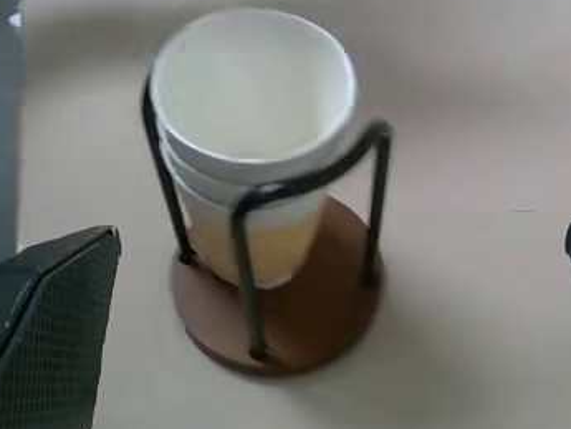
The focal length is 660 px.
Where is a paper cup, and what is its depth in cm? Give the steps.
Position in the image: (252, 86)
Opposite edges: (158, 118), (351, 70)
Size in the image = sqrt((351 - 158)^2 + (118 - 70)^2) = 199 px
Real size: about 6.9 cm
Distance = focal length * real size / size in the image = 660 * 6.9 / 199 = 22.9 cm
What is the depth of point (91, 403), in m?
0.088
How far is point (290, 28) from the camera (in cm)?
24.2
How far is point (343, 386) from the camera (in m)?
0.292
